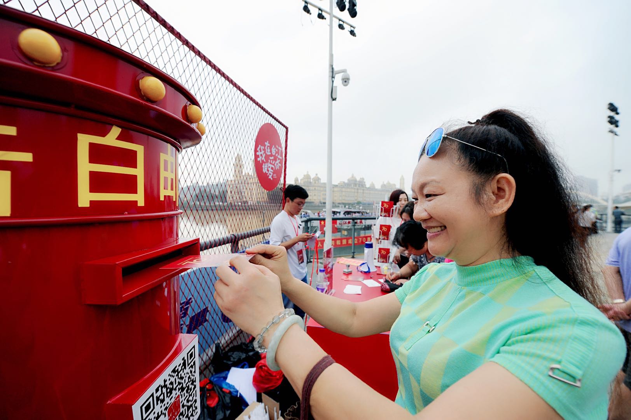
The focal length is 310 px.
**the depth at the green patterned top at 503,334? Round it.**
49 cm

